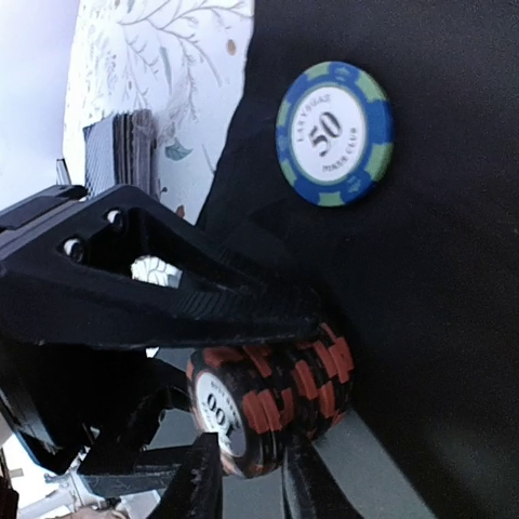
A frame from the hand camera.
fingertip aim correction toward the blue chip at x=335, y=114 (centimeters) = right: 2 / up: 8
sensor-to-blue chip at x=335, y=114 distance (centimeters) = 9
